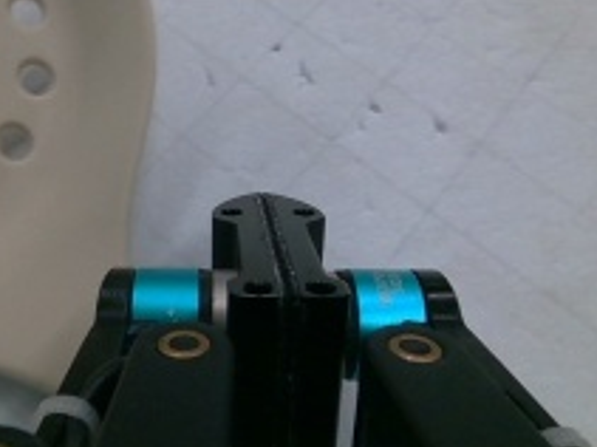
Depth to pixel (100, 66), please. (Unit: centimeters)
~10.0 centimeters
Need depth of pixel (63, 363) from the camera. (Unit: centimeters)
~8.6 centimeters
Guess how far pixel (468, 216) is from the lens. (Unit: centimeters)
~12.7 centimeters
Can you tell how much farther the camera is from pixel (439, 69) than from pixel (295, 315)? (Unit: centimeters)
~6.7 centimeters
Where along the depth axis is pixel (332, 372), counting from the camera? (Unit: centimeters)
~7.6 centimeters
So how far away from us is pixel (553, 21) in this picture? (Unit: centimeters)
~15.2 centimeters
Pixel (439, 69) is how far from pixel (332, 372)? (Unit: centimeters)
~8.7 centimeters
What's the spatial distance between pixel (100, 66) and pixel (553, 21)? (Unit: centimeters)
~10.7 centimeters
